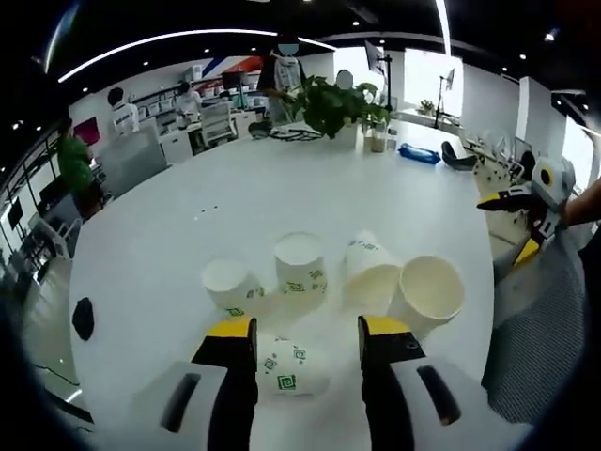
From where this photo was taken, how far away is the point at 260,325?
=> 227mm
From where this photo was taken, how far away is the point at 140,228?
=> 408mm
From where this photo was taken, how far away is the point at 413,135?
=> 1055mm
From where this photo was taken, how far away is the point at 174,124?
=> 3227mm
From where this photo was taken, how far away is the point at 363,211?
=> 409mm
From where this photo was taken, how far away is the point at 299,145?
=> 828mm
